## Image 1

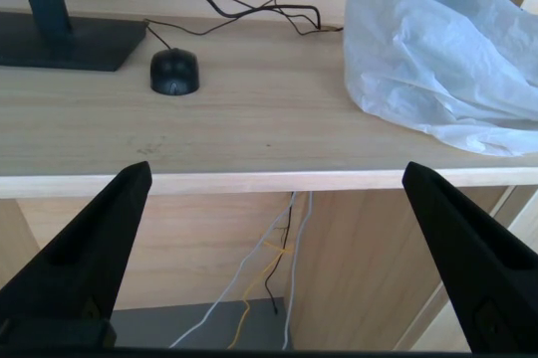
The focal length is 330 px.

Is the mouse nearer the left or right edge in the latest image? Left.
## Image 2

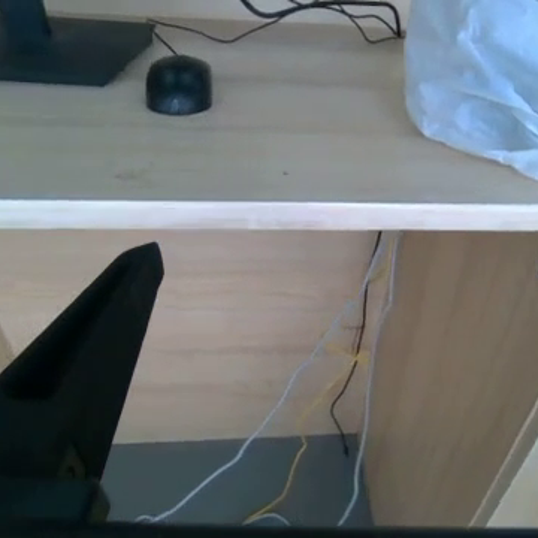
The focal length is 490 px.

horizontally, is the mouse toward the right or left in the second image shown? Left.
